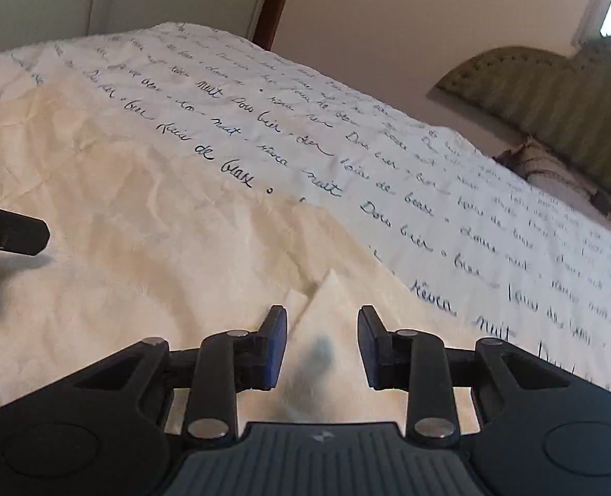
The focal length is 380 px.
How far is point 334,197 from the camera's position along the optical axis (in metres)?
0.371

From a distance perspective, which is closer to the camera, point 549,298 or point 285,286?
point 285,286

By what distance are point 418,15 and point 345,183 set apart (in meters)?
1.232

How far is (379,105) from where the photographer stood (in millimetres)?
670

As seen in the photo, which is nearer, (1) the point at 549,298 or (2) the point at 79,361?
(2) the point at 79,361

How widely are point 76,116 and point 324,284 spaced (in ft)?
1.055

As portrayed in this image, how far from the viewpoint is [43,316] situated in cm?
18.8

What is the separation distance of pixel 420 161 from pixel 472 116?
1.006 m

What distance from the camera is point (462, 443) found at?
0.056m

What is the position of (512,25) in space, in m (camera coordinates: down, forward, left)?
(-0.809, 1.096, -0.750)

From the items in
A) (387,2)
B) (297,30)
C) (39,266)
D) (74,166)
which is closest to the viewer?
(39,266)

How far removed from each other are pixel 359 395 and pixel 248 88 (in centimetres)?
47.3

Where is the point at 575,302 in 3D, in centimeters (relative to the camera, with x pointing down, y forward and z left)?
(6.7, 36.6, -30.8)

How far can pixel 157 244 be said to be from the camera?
0.225 metres

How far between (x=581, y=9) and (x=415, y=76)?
739mm

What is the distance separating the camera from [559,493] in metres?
0.038

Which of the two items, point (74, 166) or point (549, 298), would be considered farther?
point (549, 298)

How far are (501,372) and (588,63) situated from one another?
1.482m

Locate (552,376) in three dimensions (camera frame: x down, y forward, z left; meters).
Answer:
(0.029, 0.068, -0.053)

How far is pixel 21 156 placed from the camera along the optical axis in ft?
0.906

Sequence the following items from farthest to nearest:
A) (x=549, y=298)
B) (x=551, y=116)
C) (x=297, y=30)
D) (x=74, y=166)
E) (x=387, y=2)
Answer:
(x=297, y=30) → (x=387, y=2) → (x=551, y=116) → (x=549, y=298) → (x=74, y=166)

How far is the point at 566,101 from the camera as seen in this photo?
1.090 meters

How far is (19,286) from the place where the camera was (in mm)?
193
